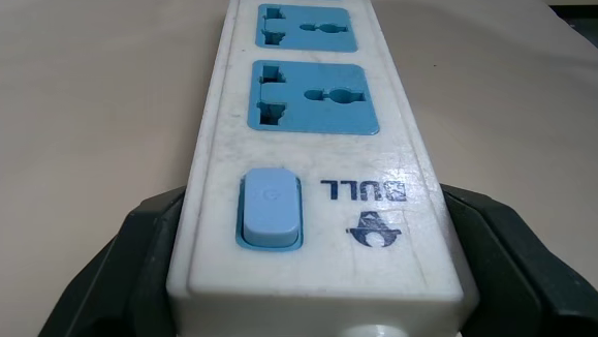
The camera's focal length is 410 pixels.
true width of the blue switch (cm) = 1.1
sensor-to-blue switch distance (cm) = 8.0
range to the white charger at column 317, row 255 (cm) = 7.5
